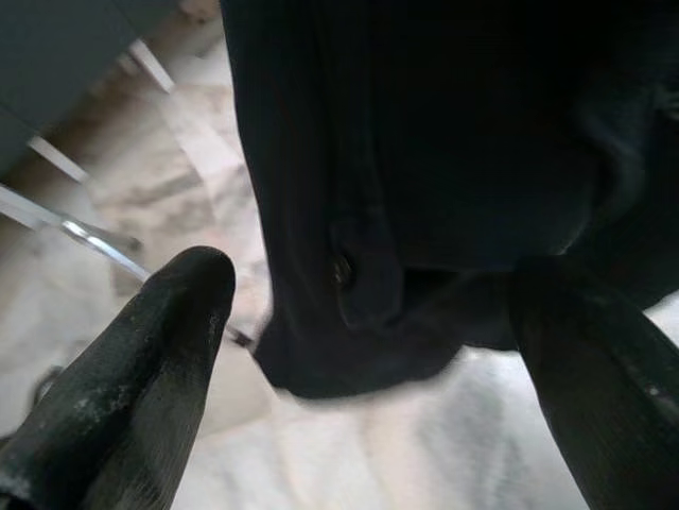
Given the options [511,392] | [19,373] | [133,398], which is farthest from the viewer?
[19,373]

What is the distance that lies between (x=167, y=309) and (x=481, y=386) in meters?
0.691

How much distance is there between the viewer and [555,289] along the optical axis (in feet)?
0.260

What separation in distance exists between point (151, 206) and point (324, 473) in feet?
2.436

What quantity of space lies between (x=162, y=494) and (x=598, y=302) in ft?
0.259

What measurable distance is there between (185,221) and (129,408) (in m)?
1.002

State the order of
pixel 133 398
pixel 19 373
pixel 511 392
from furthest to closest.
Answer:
pixel 19 373 → pixel 511 392 → pixel 133 398

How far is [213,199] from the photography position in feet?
3.287

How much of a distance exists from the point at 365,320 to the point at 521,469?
0.635m

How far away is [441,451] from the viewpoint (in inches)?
26.01

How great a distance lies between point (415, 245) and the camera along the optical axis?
0.103 meters

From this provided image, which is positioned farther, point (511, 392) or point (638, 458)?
point (511, 392)

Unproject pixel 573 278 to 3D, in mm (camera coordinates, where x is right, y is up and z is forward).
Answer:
(43, -4, 79)

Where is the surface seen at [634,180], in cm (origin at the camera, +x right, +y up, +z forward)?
(6.6, 1.8, 9.4)

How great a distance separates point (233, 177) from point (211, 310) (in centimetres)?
98.1

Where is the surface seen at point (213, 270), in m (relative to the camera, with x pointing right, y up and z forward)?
(-0.027, -0.003, 0.091)

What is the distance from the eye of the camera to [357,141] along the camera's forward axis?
0.093 metres

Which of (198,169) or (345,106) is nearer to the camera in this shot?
(345,106)

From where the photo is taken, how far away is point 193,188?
1.036m

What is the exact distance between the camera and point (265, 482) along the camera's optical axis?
0.714 meters

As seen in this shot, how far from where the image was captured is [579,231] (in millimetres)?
100

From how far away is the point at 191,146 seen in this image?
1116mm

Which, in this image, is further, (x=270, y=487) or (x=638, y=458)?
(x=270, y=487)
